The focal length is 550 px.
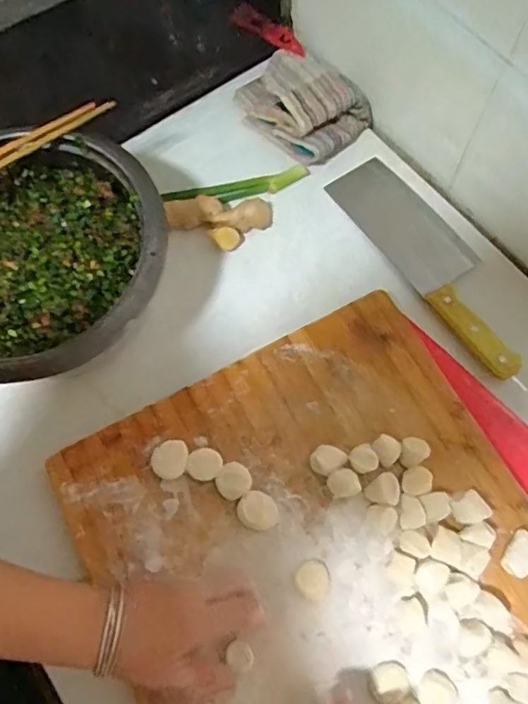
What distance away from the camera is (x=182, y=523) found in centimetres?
49.4

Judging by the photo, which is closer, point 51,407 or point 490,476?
point 490,476

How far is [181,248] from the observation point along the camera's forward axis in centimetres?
62.2

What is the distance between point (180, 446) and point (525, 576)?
1.038 ft

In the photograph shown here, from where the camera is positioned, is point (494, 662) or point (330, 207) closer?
point (494, 662)

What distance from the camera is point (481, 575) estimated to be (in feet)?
1.537

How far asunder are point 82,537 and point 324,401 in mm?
252

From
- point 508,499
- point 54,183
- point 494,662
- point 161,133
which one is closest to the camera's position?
point 494,662

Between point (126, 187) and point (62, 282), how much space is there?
109 millimetres

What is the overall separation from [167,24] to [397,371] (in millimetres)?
596

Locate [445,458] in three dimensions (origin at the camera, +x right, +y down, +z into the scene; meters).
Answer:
(0.165, 0.097, 0.502)

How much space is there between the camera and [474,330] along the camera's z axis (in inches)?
21.93

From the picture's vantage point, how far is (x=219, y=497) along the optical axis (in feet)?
1.670

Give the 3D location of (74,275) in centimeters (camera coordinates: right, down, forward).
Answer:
(-18.0, -7.3, 52.6)

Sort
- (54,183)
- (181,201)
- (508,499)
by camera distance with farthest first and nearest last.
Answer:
(181,201) → (54,183) → (508,499)

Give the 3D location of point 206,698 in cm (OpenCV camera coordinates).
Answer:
(-4.6, 27.9, 44.6)

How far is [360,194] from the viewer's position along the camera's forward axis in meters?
0.644

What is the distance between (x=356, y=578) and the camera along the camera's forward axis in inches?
18.63

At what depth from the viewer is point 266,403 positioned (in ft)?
1.742

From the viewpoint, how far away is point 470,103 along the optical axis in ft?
1.831

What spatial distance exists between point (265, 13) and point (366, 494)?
57.9 centimetres

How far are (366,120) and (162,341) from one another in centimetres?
35.8

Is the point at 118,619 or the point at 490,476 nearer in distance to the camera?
the point at 118,619
